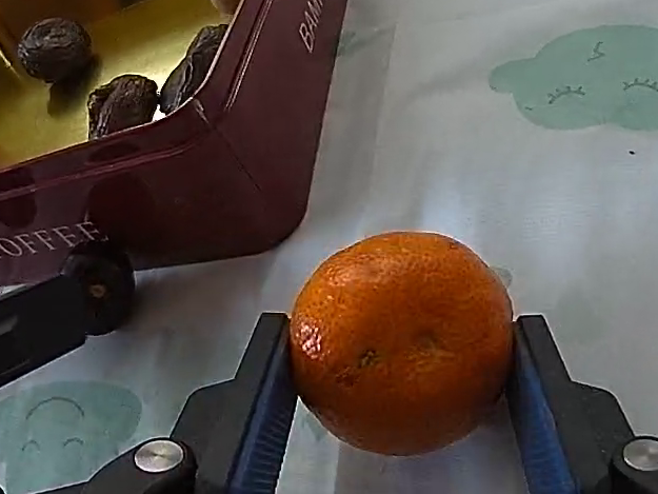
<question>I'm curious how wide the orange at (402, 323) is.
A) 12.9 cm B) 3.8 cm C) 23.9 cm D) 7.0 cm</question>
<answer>B</answer>
